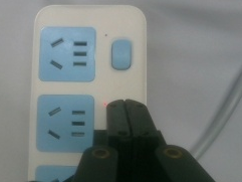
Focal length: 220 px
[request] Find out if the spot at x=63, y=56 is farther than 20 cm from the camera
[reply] No
